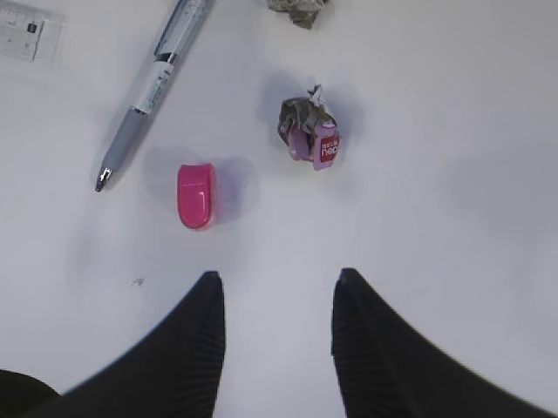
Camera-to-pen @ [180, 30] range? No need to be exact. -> 26 cm
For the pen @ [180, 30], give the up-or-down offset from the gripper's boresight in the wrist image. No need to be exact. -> 5 cm up
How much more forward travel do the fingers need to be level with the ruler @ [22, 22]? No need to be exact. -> 19 cm
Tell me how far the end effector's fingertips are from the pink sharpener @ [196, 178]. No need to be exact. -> 13 cm
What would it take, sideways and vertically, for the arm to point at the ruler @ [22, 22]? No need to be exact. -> 15 cm left, 6 cm up
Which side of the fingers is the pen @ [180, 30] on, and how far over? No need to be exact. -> 5 cm left
